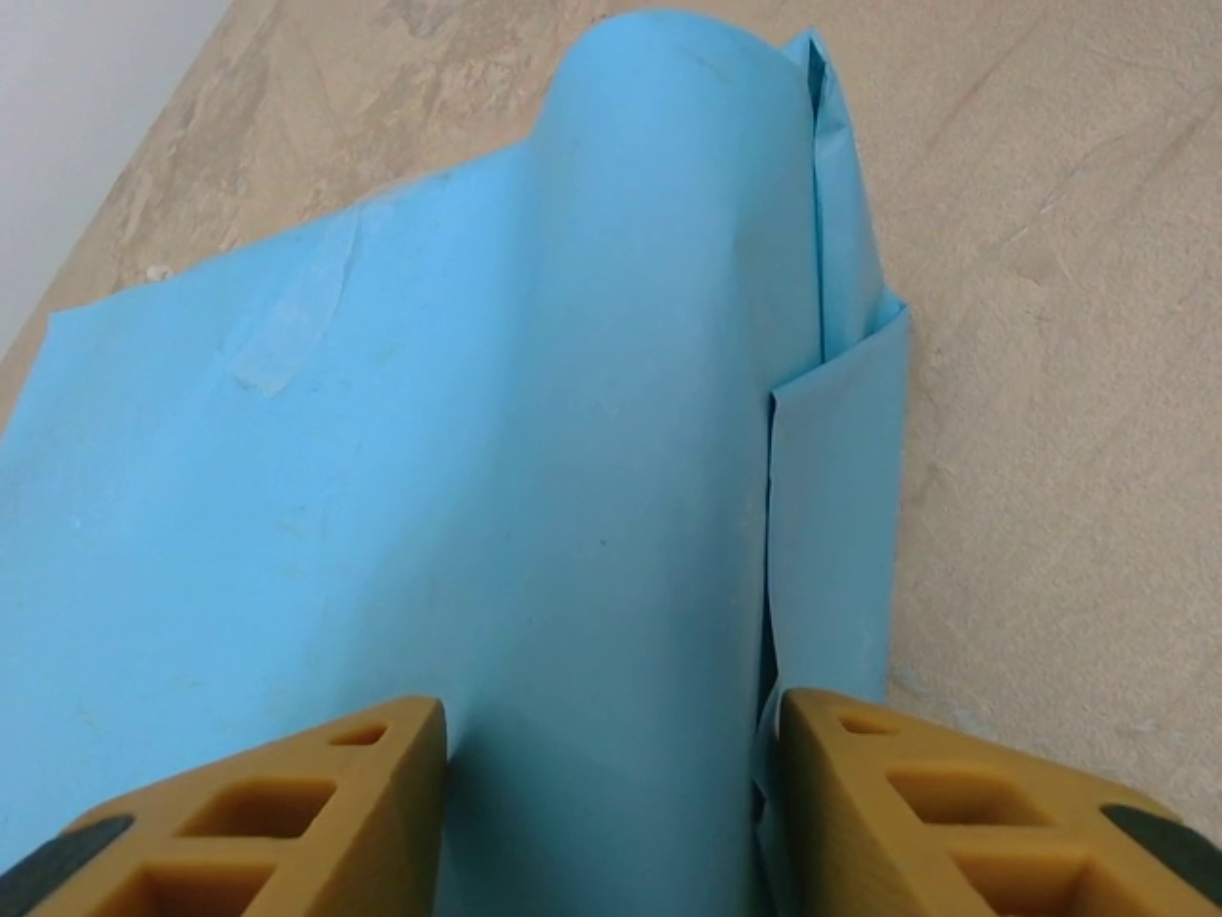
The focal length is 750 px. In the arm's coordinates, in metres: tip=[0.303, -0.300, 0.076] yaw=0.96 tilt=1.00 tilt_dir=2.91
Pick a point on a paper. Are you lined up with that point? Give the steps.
Paper: pixel (447, 440)
Where the gripper would land if it went straight down: (609, 725)
Offset right in the image ~ -0.022 m
Offset up in the image ~ 0.041 m
Image right, in the arm's axes = (cos(yaw), sin(yaw)) = (cos(0.96), sin(0.96)) = (0.574, 0.819)
Image up, in the arm's axes = (-sin(yaw), cos(yaw)) = (-0.819, 0.574)
Move = offset right * image right + offset up * image up = -0.022 * (0.574, 0.819) + 0.041 * (-0.819, 0.574) = (-0.046, 0.006) m
New position = tip + move = (0.303, -0.300) + (-0.046, 0.006) = (0.257, -0.294) m
Distance to move = sqrt((-0.046)**2 + 0.006**2) = 0.046 m
Lined up (within 0.02 m)? 0.046 >= 0.02, so no
